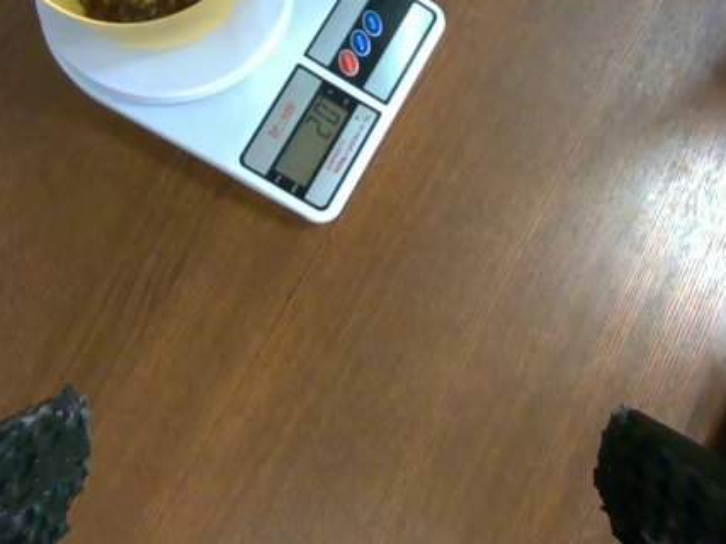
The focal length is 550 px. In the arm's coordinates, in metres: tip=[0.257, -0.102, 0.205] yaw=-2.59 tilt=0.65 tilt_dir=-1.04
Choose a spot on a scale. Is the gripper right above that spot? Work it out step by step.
Scale: pixel (277, 96)
Spot straight below the gripper: (344, 372)
Error right in the picture ≈ -0.039 m
Error up in the picture ≈ 0.153 m
Picture right, in the arm's axes = (cos(yaw), sin(yaw)) = (cos(-2.59), sin(-2.59)) = (-0.852, -0.524)
Picture up, in the arm's axes = (-sin(yaw), cos(yaw)) = (0.524, -0.852)
Move = error right * picture right + error up * picture up = -0.039 * (-0.852, -0.524) + 0.153 * (0.524, -0.852) = (0.113, -0.110) m
Goal = tip + move = (0.257, -0.102) + (0.113, -0.110) = (0.370, -0.212) m
Distance to move = sqrt(0.113^2 + (-0.110)^2) = 0.158 m
Lined up (within 0.02 m)? 0.158 >= 0.02, so no
